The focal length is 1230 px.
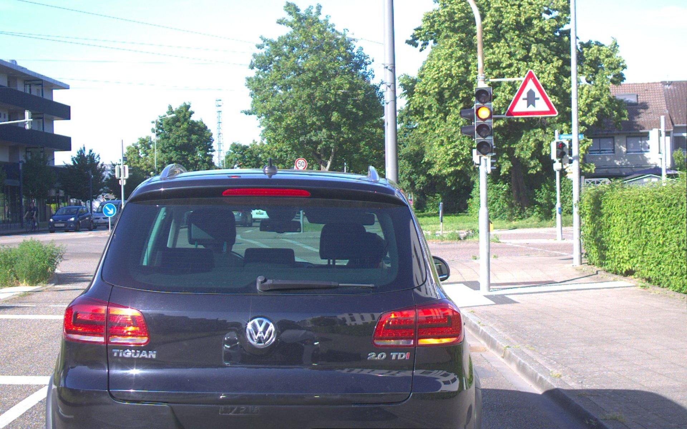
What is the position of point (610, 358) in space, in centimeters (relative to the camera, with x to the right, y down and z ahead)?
(240, 132, 1093)

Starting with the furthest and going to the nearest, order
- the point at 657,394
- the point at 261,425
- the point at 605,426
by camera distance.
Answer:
the point at 657,394 > the point at 605,426 > the point at 261,425

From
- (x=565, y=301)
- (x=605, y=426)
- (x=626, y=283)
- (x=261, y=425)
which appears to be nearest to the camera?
(x=261, y=425)

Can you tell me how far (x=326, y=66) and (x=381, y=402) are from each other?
203 ft

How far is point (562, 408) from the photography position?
928 centimetres

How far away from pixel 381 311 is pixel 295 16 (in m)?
66.2

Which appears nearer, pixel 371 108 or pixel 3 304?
pixel 3 304

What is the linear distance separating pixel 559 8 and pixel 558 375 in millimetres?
41007

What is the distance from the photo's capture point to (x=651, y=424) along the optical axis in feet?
25.8

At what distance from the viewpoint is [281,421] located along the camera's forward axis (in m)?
4.67

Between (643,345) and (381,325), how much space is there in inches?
307

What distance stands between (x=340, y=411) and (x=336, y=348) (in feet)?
0.78

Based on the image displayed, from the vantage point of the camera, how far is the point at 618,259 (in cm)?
2163

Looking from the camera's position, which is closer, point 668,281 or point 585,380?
point 585,380

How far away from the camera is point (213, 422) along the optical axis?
478cm

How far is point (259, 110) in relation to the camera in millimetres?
70036

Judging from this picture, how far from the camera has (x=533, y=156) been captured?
4903 centimetres

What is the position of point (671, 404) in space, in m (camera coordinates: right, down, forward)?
(2.31, 1.35, 8.59)

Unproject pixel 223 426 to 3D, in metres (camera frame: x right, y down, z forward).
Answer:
(-0.45, 0.82, 4.70)

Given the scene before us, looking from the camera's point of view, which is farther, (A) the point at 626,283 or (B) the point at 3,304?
(A) the point at 626,283

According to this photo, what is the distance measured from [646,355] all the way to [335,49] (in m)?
56.9

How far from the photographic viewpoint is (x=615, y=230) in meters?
21.1

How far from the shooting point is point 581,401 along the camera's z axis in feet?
29.3
